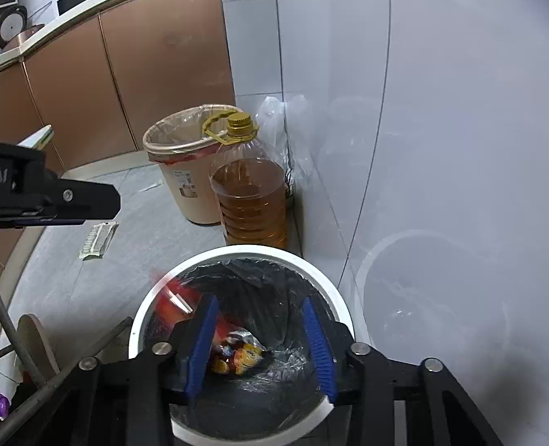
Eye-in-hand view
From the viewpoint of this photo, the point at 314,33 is 25cm away.
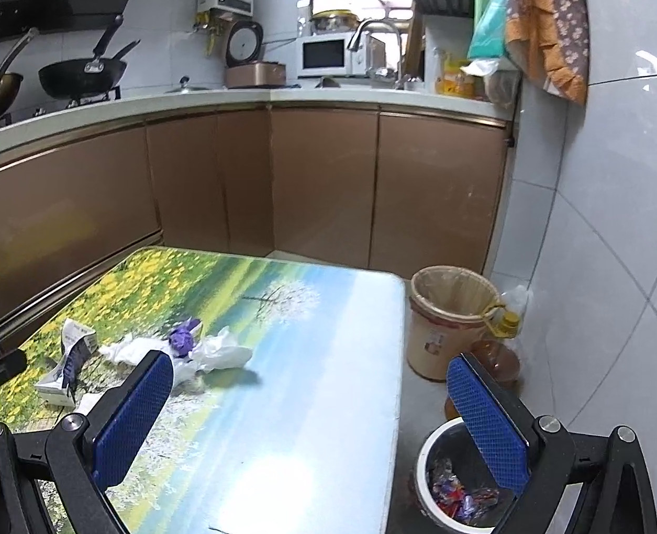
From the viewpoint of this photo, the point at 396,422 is 31cm away.
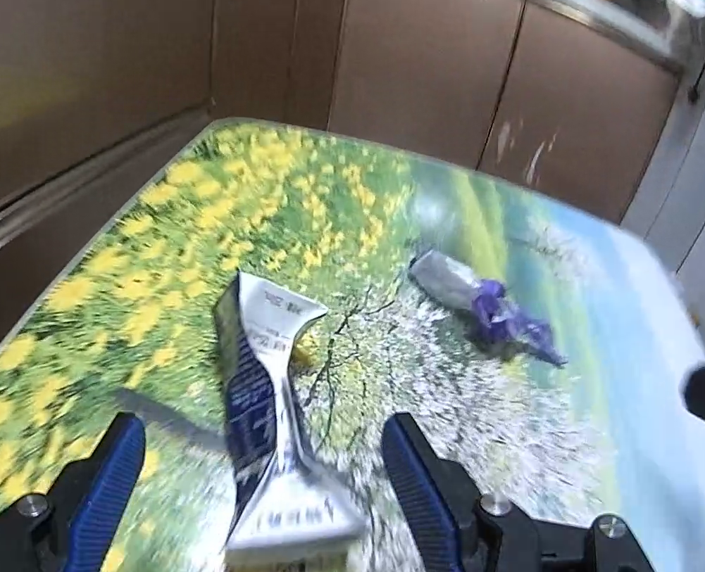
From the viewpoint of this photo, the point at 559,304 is 33cm away.
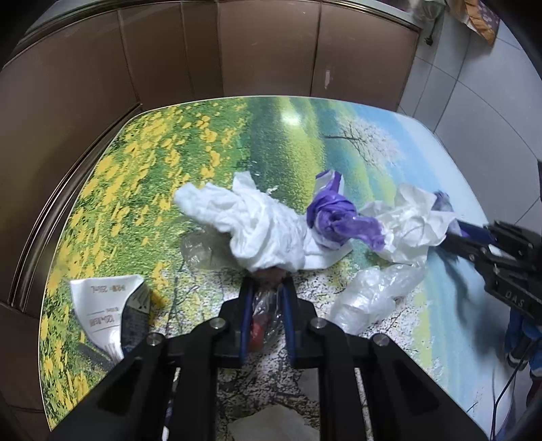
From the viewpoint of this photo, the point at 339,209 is 13cm away.
